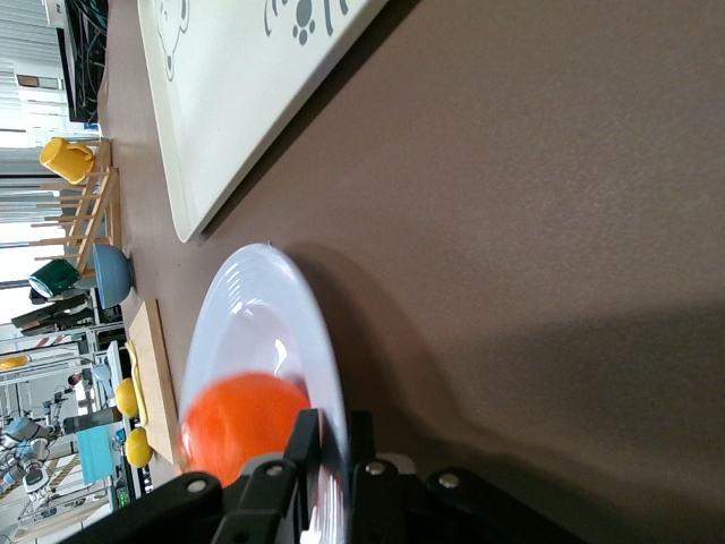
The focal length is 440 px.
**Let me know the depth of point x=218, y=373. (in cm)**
27.1 centimeters

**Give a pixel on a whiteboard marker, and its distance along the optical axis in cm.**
The camera can't see the whiteboard marker from here.

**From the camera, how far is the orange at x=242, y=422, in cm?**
17.6 centimeters

